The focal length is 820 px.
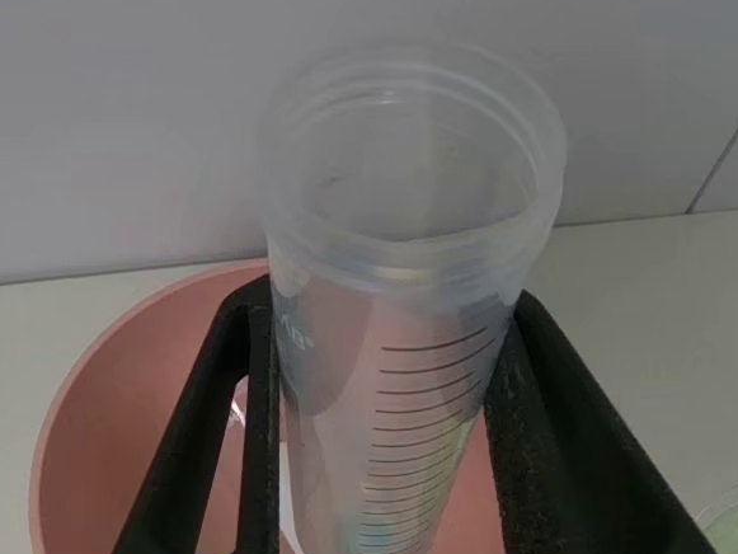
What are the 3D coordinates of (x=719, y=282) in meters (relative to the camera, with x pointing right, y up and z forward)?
(0.160, -0.003, 0.388)

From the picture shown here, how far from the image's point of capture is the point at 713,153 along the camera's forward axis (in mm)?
386

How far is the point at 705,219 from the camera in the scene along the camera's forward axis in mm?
412

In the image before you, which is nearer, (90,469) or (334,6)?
(90,469)

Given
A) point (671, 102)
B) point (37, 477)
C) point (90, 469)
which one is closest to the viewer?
point (37, 477)

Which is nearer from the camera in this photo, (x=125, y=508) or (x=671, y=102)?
(x=125, y=508)

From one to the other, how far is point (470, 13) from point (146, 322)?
15.0 centimetres

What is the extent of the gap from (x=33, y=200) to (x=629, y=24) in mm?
229

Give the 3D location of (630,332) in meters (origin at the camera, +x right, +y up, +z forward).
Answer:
(0.113, -0.025, 0.365)

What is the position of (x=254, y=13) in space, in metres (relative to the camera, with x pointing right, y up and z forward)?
(-0.037, 0.084, 0.265)

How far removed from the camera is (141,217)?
32.6cm

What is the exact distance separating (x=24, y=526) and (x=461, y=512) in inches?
6.21

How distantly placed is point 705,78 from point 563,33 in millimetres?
76

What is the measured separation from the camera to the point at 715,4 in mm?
314

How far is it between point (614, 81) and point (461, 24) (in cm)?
7.7

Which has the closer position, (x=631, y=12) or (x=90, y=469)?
(x=90, y=469)

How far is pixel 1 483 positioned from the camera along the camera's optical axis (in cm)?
29.2

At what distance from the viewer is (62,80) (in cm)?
26.5

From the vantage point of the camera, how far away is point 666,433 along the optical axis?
338mm

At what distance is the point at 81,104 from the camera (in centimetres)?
27.4

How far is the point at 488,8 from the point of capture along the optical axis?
0.947 ft

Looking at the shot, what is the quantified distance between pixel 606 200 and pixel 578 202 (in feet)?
0.046

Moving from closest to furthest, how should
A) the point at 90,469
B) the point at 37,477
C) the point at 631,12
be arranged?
the point at 37,477 → the point at 90,469 → the point at 631,12
